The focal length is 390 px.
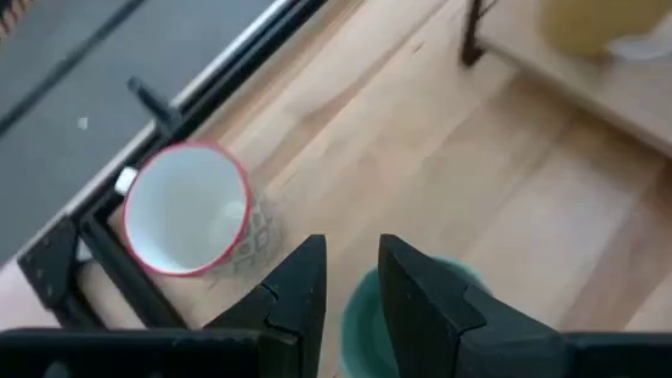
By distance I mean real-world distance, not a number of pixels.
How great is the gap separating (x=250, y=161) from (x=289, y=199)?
2.13 inches

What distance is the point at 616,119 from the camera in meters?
0.278

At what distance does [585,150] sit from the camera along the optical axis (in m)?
0.316

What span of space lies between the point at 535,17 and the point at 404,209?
0.589 feet

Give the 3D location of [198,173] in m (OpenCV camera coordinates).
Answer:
(-0.092, -0.010, 0.258)

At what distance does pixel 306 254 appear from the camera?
9.0cm

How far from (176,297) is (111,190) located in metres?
0.120

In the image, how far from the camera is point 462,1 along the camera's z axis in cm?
37.4

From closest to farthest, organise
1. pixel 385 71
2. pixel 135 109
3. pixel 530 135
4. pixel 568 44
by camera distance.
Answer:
1. pixel 568 44
2. pixel 530 135
3. pixel 385 71
4. pixel 135 109

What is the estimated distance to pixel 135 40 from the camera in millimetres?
1549

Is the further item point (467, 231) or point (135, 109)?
point (135, 109)

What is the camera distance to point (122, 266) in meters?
0.330

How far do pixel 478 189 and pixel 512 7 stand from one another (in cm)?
14.7

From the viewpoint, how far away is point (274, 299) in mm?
68

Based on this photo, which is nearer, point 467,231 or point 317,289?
point 317,289

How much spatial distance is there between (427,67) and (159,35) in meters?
1.502

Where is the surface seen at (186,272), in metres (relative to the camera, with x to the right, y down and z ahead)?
(-0.095, 0.053, 0.246)

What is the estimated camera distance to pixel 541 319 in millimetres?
282

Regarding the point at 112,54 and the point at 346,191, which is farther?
the point at 112,54

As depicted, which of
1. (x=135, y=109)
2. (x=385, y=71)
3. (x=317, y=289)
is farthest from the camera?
(x=135, y=109)

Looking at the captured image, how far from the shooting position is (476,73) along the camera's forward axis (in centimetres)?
35.0

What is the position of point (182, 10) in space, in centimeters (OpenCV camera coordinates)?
(-62.3, -72.5, 155.8)

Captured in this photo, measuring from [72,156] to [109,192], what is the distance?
4.424 ft
